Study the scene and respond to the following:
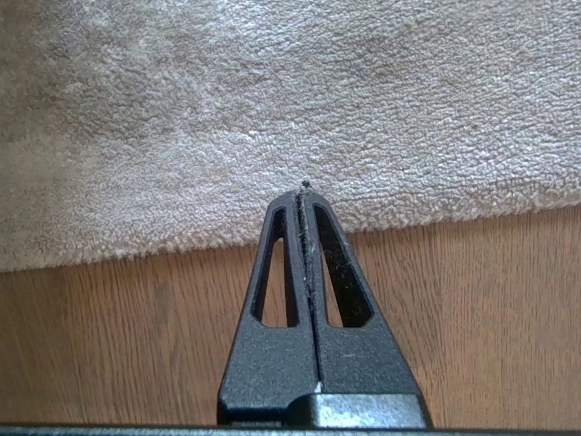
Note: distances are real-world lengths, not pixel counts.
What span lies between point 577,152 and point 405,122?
0.133 m

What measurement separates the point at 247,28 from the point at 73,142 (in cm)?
18.8

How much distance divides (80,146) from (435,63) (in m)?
0.314

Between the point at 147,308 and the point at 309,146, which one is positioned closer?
the point at 309,146

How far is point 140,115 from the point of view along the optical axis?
1.113 feet

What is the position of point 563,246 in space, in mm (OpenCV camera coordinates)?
(223, 24, 332)

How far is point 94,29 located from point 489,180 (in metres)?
0.358

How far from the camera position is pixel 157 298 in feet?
1.223

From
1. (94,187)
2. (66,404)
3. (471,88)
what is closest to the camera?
(471,88)

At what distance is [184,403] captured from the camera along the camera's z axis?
38.6cm

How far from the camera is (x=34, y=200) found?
358mm

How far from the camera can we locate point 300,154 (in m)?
0.333

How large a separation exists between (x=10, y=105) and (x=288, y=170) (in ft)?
0.875

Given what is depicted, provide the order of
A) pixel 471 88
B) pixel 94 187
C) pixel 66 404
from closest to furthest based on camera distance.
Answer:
pixel 471 88 < pixel 94 187 < pixel 66 404

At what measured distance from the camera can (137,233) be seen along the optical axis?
0.354 metres

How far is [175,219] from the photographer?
35.0cm

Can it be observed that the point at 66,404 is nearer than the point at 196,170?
No

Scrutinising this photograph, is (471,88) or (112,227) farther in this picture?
(112,227)

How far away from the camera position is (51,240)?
1.188ft

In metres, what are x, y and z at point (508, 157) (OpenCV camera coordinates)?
(0.173, -0.048, 0.320)

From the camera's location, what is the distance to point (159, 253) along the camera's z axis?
359mm

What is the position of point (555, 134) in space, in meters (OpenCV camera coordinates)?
(0.206, -0.065, 0.315)

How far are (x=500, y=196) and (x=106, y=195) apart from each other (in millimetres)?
340
